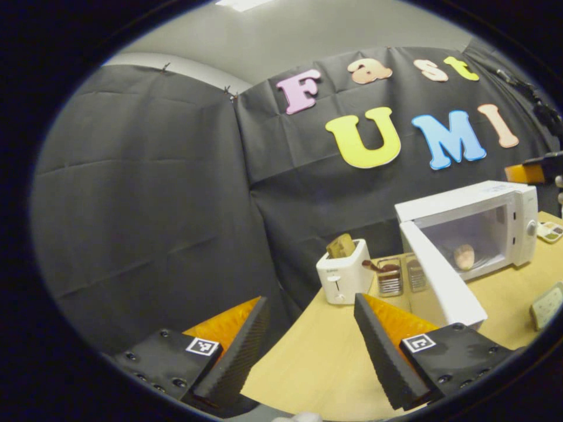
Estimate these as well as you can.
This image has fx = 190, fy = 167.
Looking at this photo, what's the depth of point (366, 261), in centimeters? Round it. The camera is 44 cm from point (366, 261).
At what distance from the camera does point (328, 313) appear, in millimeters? I'd estimate 499 mm.
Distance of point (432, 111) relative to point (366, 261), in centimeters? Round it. approx 95 cm
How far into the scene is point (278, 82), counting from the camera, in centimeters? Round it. That's 102 cm.
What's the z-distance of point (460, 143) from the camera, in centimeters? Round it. 55 cm from the camera.
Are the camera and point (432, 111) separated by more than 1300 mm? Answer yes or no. No
